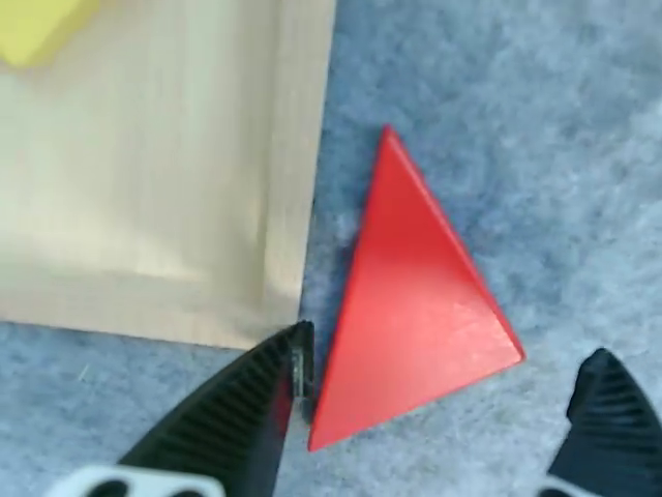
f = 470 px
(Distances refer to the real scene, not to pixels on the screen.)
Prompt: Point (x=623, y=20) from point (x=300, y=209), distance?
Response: about 3.0 inches

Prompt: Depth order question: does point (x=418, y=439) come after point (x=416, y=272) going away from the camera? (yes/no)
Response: yes

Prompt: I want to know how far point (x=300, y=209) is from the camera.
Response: about 4.1 inches

